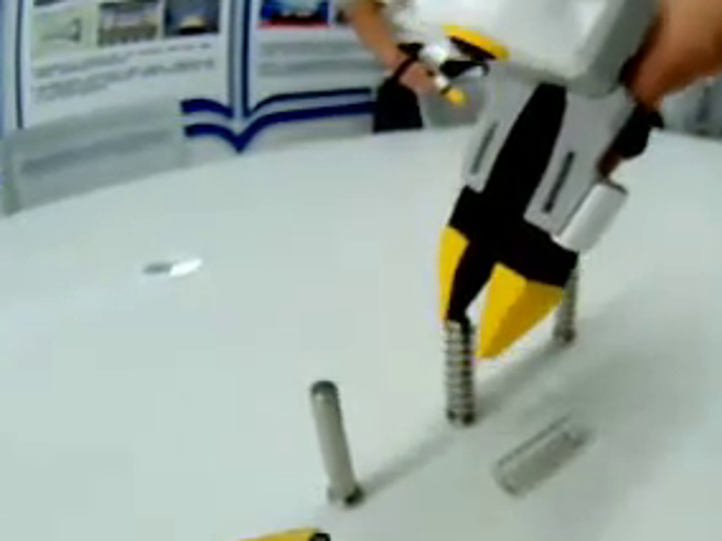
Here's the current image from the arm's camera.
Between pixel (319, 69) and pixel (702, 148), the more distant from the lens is pixel (319, 69).
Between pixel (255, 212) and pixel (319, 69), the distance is 76.9 inches.
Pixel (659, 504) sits 7.4 inches from the camera.
